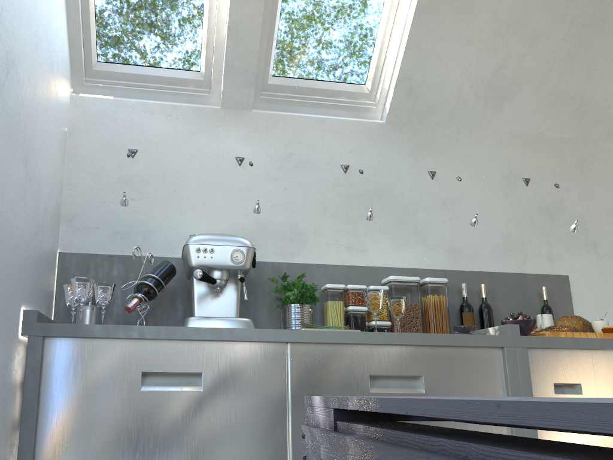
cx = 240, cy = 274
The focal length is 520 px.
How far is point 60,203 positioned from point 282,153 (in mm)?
1230

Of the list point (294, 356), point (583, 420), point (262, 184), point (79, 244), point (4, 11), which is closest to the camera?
point (583, 420)

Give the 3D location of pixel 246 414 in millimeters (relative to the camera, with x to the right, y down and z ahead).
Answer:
(14, 554, 2072)

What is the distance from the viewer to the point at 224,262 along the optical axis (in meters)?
2.36

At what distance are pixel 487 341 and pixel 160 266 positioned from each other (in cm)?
148

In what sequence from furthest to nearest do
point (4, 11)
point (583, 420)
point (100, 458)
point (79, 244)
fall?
1. point (79, 244)
2. point (100, 458)
3. point (4, 11)
4. point (583, 420)

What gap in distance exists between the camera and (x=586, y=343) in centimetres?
234

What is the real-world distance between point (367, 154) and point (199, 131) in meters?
0.98

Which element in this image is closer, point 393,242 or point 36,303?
point 36,303

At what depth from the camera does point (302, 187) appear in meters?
2.92

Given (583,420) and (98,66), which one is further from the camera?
(98,66)

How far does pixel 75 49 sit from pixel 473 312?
253 cm

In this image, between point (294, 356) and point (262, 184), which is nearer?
point (294, 356)

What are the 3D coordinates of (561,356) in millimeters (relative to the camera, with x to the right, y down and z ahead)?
(1418, 365, 2330)

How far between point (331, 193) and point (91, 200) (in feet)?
4.29

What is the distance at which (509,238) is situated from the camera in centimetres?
305

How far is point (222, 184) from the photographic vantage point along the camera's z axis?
2852 millimetres

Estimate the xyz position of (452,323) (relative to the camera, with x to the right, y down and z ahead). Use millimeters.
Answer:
(1152, 265, 2866)

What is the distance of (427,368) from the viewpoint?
2224mm

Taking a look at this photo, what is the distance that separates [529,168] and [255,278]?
6.09 ft

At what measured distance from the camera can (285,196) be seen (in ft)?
9.49

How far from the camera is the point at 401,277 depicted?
2739 mm

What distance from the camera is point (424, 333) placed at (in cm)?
223
